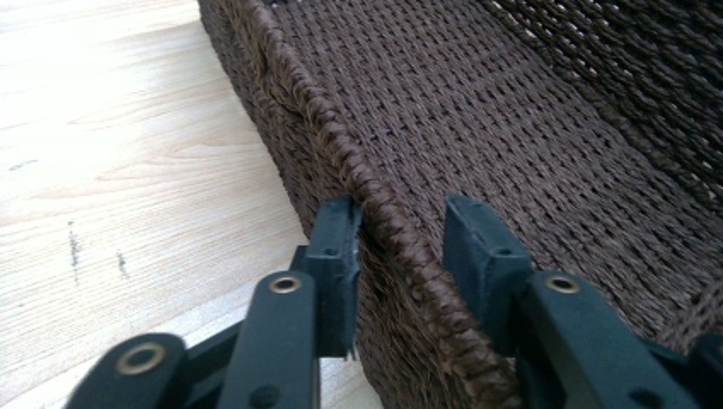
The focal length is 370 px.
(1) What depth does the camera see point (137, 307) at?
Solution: approx. 18.2 cm
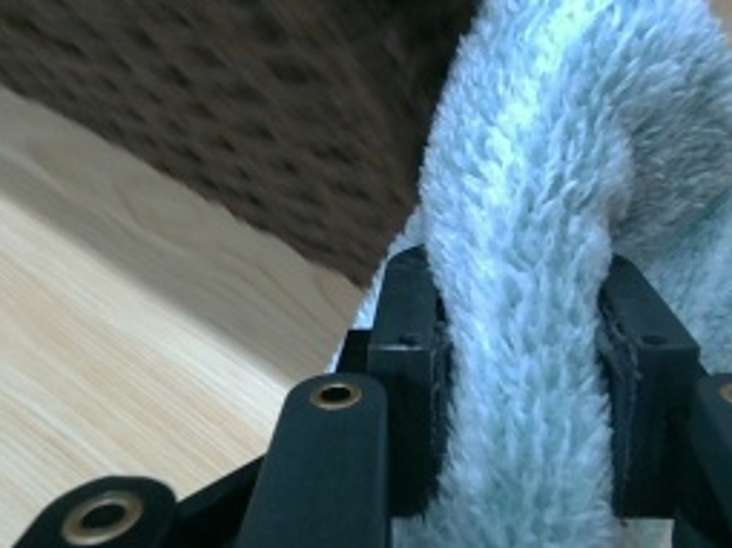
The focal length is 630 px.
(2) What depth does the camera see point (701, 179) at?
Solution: approx. 9.9 cm
